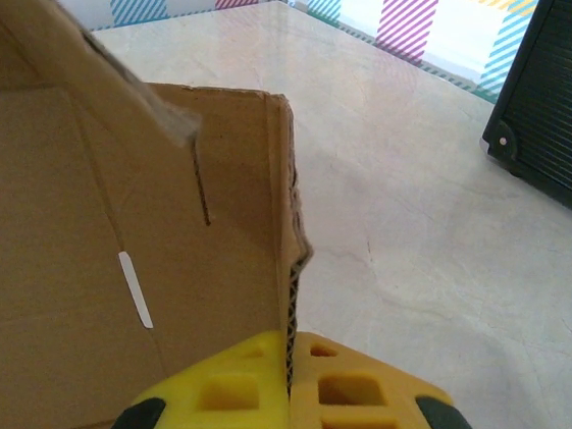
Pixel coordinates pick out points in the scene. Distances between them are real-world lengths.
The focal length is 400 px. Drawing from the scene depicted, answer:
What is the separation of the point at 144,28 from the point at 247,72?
216 millimetres

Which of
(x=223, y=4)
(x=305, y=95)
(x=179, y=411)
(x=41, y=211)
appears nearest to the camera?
(x=179, y=411)

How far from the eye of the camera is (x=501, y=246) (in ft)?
0.910

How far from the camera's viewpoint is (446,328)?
0.753ft

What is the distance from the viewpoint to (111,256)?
11.0 centimetres

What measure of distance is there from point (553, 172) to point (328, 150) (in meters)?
0.174

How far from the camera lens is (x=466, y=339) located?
225 millimetres

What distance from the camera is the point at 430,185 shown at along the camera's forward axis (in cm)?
32.4

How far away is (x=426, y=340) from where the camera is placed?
0.224 m

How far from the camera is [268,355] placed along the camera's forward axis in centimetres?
8.0

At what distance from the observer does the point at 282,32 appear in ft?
1.876

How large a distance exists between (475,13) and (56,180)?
48.9cm

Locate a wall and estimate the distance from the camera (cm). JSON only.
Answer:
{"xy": [237, 224], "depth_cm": 10.5}

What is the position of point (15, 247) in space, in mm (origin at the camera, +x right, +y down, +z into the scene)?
(-72, 9, 106)

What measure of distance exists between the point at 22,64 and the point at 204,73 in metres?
0.407

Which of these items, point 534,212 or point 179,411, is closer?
point 179,411

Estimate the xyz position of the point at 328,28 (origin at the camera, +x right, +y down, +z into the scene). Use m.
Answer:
(0.064, -0.279, 0.591)

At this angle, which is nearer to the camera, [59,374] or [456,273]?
[59,374]
